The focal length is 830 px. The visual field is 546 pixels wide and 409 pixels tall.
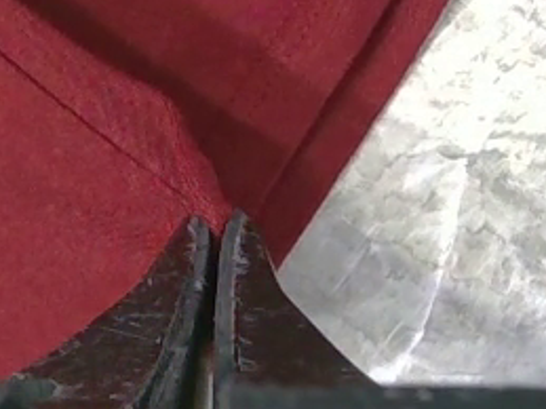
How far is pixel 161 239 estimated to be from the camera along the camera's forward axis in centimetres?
19.6

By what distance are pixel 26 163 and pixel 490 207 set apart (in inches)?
4.27

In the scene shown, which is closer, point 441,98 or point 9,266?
point 441,98

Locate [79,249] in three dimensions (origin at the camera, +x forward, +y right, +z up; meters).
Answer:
(0.201, -0.047, -0.011)

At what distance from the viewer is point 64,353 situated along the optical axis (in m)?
0.088

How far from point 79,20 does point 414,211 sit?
0.293ft

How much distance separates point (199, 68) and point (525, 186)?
77mm

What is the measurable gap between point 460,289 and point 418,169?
29 millimetres

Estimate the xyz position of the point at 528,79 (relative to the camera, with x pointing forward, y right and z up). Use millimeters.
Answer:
(178, 55, 27)

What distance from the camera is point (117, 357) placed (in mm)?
86

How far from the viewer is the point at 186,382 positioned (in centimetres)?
7.9

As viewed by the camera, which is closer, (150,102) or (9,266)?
(150,102)

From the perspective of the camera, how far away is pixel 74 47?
190mm

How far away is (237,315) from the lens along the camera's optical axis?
0.099 m

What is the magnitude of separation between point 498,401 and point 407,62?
0.501 feet

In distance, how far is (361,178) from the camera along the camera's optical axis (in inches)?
7.47

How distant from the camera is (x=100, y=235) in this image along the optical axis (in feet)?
0.652

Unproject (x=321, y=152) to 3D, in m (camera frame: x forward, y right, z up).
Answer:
(0.188, 0.011, 0.012)

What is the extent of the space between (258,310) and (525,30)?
4.19 inches

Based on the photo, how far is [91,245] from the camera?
20.0 cm
